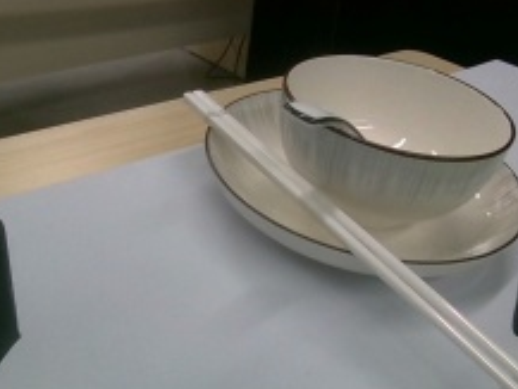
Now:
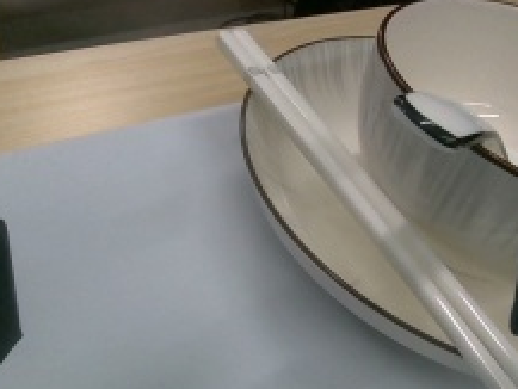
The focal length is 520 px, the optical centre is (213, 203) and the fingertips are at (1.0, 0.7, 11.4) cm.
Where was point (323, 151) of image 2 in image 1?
[260, 155]
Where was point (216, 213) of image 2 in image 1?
[196, 210]
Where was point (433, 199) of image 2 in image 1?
[324, 169]
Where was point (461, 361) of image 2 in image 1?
[355, 259]
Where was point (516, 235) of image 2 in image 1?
[370, 178]
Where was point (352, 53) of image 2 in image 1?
[278, 99]
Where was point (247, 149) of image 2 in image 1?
[215, 168]
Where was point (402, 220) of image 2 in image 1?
[312, 187]
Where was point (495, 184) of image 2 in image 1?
[351, 150]
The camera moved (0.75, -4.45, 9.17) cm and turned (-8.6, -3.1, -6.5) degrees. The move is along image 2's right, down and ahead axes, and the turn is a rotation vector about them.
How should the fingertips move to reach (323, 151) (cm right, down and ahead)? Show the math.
Same point in image 1: (260, 155)
Lens distortion: small
With the camera's turn undone = (260, 155) rotated by (8.6, 3.1, 6.5) degrees = (300, 82)
Disparity in y = 82 - 151 = -69 px
Pixels from centre = 82 - 203 = -121 px
Depth = (focal length * move down - pixels from centre * move ahead) / disparity = (520 * (-4.45) - (-121) * 9.17) / (-69) = (-2314 - (-1109.57)) / (-69) = -1204.43 / (-69) = 17.5 cm
Right of the camera = (x - centre x) * depth / focal length = (323 - 213) * 17.5 / 520 = 3.7 cm
Down from the camera = (y - centre y) * depth / focal length = (151 - 203) * 17.5 / 520 = -1.8 cm
Offset = (right, down, depth) - fingertips = (3.7, -1.8, 17.5) - (1.0, 0.7, 11.4) = (2.7, -2.5, 6.1) cm
Between the fingers? no
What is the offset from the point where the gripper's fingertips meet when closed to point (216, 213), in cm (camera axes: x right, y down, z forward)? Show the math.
Same point in image 1: (196, 210)
Lens distortion: small
With the camera's turn undone = (196, 210) rotated by (8.6, 3.1, 6.5) degrees = (228, 131)
Disparity in y = 131 - 213 = -82 px
Pixels from centre = 131 - 203 = -72 px
Depth = (focal length * move down - pixels from centre * move ahead) / disparity = (520 * (-4.45) - (-72) * 9.17) / (-82) = (-2314 - (-660.24)) / (-82) = -1653.76 / (-82) = 20.2 cm
Right of the camera = (x - centre x) * depth / focal length = (216 - 213) * 20.2 / 520 = 0.1 cm
Down from the camera = (y - centre y) * depth / focal length = (213 - 203) * 20.2 / 520 = 0.4 cm
Offset = (right, down, depth) - fingertips = (0.1, 0.4, 20.2) - (1.0, 0.7, 11.4) = (-0.9, -0.3, 8.8) cm
Between the fingers? no
